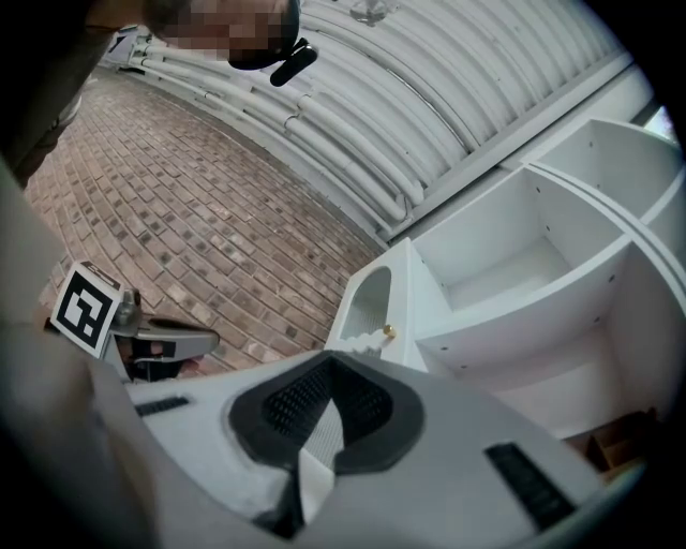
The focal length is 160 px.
Is the spot at (455, 256) nearer the camera than the spot at (308, 421), or is it the reverse?
Answer:
The spot at (308, 421).
For this image, determine the depth of the spot at (291, 145). Use millimeters.
Answer:
About 854 millimeters.
In three-dimensional space, how far apart are the spot at (308, 421) and the spot at (345, 285), in millimeters?
Answer:
About 745 millimeters.
Is it the spot at (345, 285) or the spot at (348, 223) that's farther from the camera?
Answer:
The spot at (348, 223).
Where along the depth axis is the spot at (297, 276), counting from the camera, in millimeters?
Answer:
About 675 millimeters.
The spot at (397, 207) — depth, in millimeters?
Answer:
About 960 millimeters.
